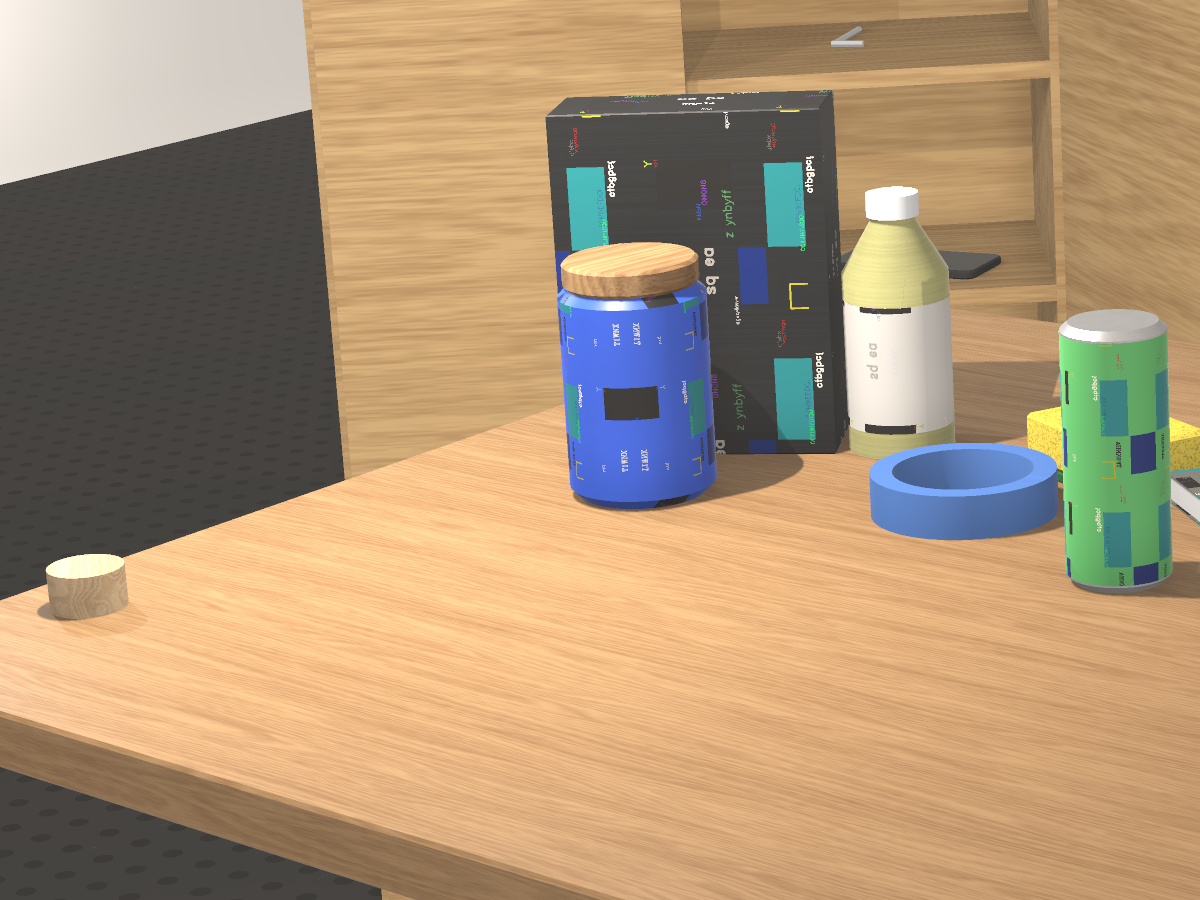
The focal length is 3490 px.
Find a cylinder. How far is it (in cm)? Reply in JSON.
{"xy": [87, 586], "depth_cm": 179.5}
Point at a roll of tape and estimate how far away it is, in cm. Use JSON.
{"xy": [963, 491], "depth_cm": 183.2}
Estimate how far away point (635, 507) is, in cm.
192.0
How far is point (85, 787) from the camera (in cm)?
163.7
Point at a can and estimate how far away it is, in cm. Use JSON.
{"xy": [1116, 450], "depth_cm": 170.7}
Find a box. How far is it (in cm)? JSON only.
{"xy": [742, 234], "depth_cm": 197.4}
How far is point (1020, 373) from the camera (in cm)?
214.3
